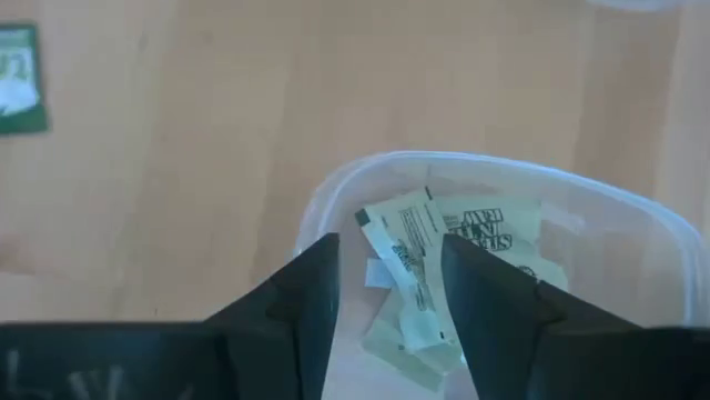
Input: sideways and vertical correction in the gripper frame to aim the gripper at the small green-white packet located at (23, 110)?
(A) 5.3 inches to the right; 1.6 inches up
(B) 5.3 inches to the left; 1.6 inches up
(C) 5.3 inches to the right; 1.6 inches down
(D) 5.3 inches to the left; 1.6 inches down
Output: B
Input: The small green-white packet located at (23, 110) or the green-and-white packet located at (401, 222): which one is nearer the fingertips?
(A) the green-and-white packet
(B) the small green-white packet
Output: A
